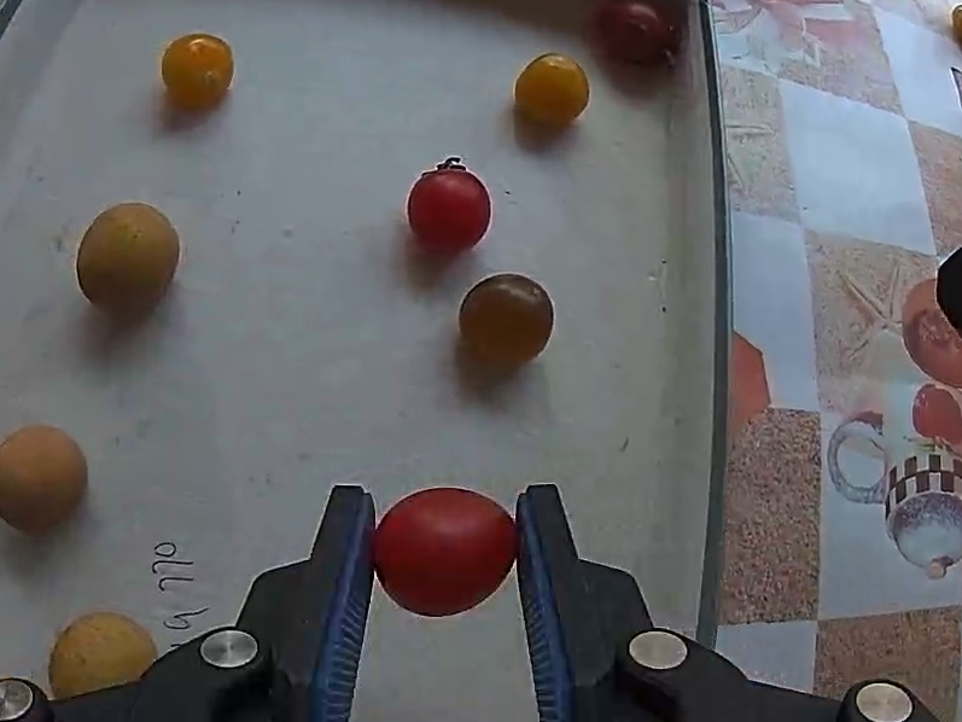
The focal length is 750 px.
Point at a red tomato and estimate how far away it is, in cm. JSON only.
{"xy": [444, 551], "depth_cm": 10.9}
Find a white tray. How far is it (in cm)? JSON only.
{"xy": [716, 214], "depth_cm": 18.9}
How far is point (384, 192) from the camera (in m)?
0.208
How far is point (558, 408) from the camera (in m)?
0.195
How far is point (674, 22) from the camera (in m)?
0.232
